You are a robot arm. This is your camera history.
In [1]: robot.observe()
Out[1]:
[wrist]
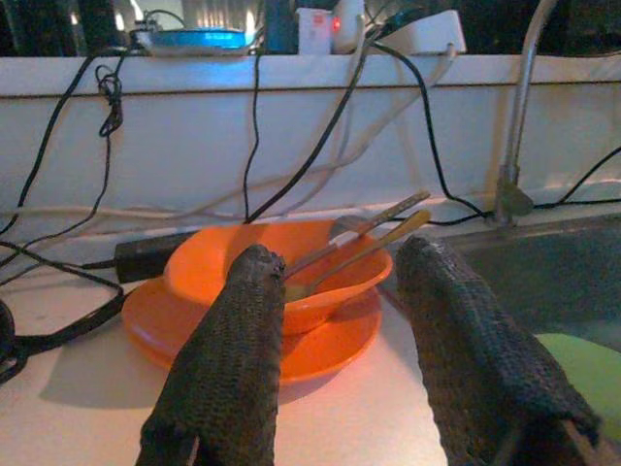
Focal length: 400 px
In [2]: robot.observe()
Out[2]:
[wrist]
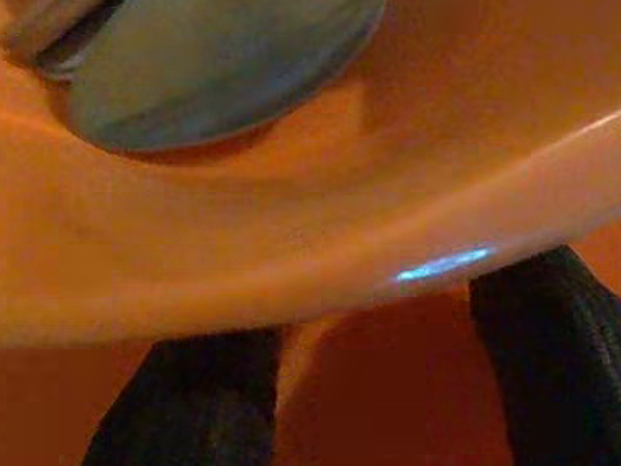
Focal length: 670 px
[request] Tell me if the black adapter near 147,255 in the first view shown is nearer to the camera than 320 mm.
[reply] no
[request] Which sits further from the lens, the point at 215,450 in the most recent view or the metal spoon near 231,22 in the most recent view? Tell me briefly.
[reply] The metal spoon near 231,22 in the most recent view, by depth.
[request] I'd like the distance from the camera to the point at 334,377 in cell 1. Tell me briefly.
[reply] It's about 282 mm away.
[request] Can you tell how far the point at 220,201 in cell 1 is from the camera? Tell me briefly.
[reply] 485 mm from the camera.
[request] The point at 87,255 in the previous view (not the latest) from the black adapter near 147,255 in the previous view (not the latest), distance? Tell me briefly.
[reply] Somewhere around 86 mm.
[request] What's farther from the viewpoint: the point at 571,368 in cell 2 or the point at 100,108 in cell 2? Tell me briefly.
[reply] I think the point at 100,108 in cell 2.
